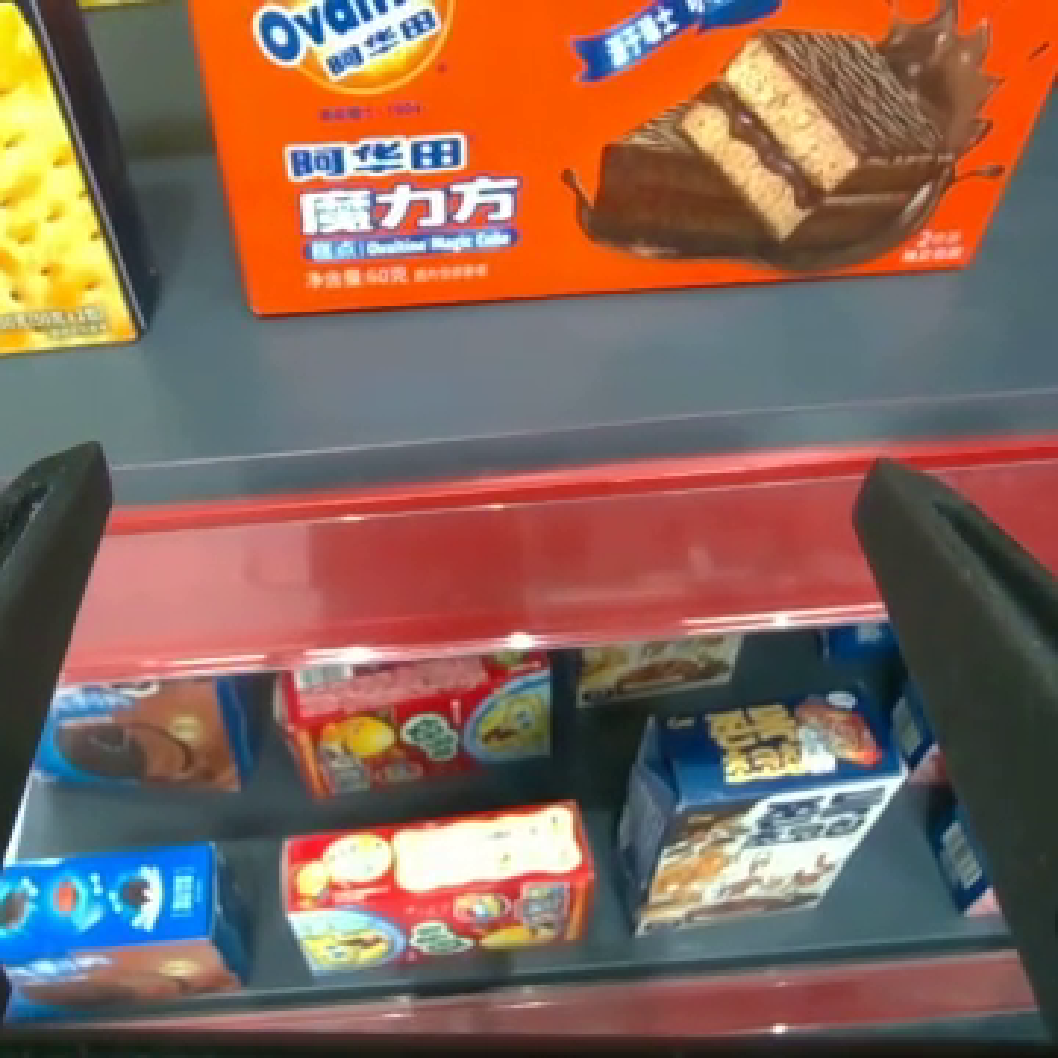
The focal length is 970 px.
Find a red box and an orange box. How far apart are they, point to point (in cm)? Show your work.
Red box: at (409, 894), depth ≈ 43.6 cm
Orange box: at (486, 148), depth ≈ 20.0 cm
Gap in the image plane ≈ 24.1 cm
Depth gap = 43.6 − 20.0 = 23.6 cm
Straight-line distance = √(gap in the image plane² + depth gap²) = √(24.1² + 23.6²) = 33.7 cm
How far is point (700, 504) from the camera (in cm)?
19.5
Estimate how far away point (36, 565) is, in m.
0.103
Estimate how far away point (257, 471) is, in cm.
20.0
